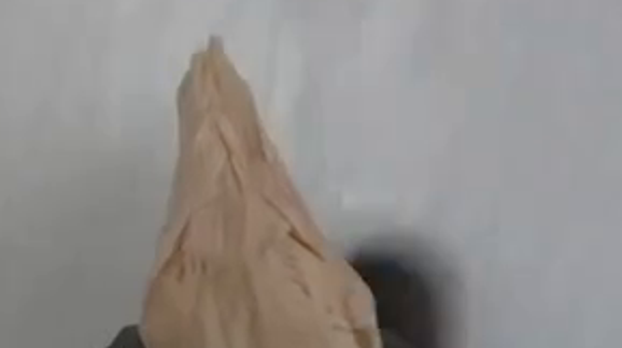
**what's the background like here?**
it's a plain, pale grey-white surface.

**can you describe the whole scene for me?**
a tan, wrinkled object that's wide at the bottom and tapers to a tip fills much of the lower left. there's a blurry dark shape just to its right and a bit of something dark at the bottom left. everything else is a plain, pale grey background.

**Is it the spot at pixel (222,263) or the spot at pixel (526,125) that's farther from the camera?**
the spot at pixel (526,125)

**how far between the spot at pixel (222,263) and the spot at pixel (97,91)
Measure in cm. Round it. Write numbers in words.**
seven centimetres

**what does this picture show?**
it shows a beige, creased object that narrows to a point at the top, in front of a pale grey background.

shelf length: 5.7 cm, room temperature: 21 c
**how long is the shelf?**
the shelf is 5.7 cm long.

